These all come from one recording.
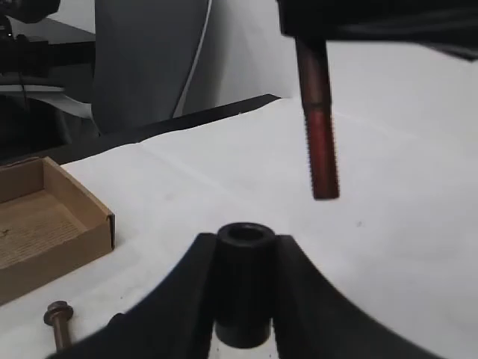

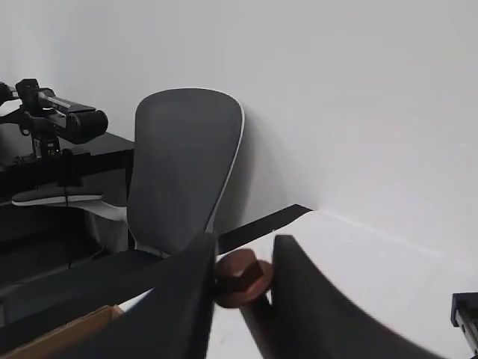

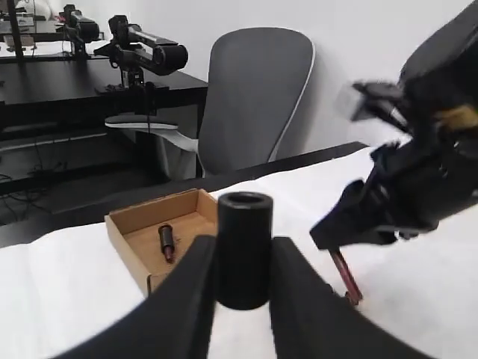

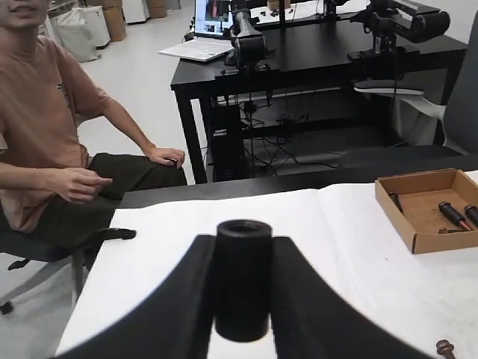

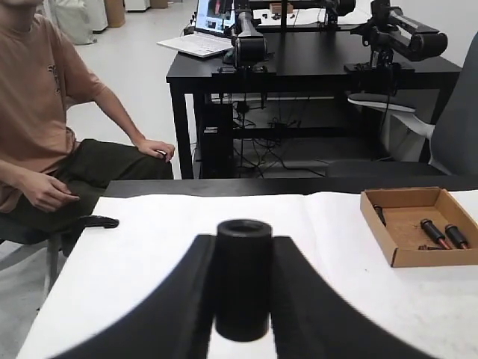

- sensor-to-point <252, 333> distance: 4.3 in
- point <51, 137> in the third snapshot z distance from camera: 106.0 in
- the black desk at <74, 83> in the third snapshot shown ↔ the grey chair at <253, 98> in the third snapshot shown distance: 29.6 in
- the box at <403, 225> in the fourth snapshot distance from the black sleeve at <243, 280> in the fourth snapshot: 21.6 in
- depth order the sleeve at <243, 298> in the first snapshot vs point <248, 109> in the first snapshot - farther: Point <248, 109> in the first snapshot
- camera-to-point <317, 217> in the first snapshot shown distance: 16.9 in
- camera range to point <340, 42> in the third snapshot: 38.2 in
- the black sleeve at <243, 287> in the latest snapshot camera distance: 4.2 in
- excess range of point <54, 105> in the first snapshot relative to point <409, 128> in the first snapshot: 19.3 in
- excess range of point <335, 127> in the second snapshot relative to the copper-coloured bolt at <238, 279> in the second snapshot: 28.2 in
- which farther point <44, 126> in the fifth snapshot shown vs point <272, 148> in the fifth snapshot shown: Point <272, 148> in the fifth snapshot shown
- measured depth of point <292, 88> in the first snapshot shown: 32.5 in
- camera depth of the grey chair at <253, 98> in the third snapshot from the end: 44.1 in
